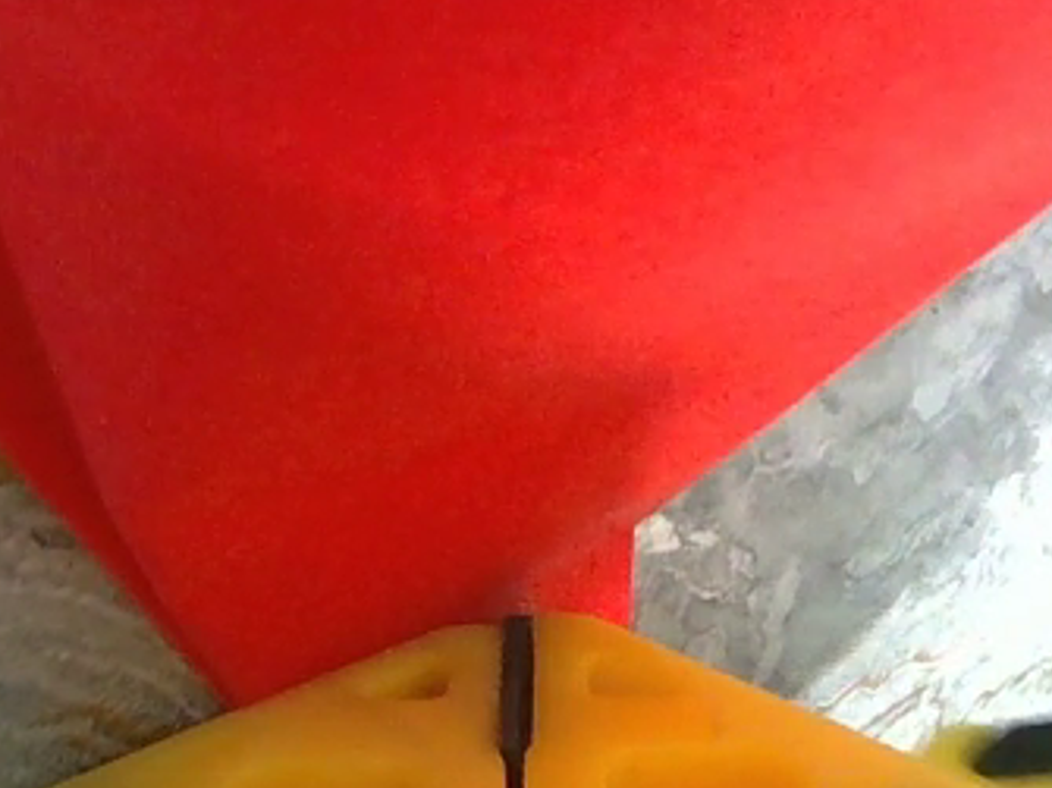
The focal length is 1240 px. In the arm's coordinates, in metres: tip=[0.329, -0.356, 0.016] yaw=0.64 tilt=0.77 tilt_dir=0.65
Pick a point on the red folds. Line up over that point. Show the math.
Red folds: at (510, 36)
Going straight down, the gripper lands at: (488, 670)
Offset right in the image ≈ -0.003 m
Offset up in the image ≈ 0.052 m
Image right, in the arm's axes = (cos(yaw), sin(yaw)) = (cos(0.64), sin(0.64)) = (0.802, 0.597)
Image up, in the arm's axes = (-sin(yaw), cos(yaw)) = (-0.597, 0.802)
Move = offset right × image right + offset up × image up = -0.003 × (0.802, 0.597) + 0.052 × (-0.597, 0.802) = (-0.033, 0.040) m
Target = tip + move = (0.329, -0.356) + (-0.033, 0.040) = (0.296, -0.316) m
Distance to move = √((-0.033)² + 0.040²) = 0.052 m
Lined up before the move (within 0.02 m)? 0.052 ≥ 0.02, so no
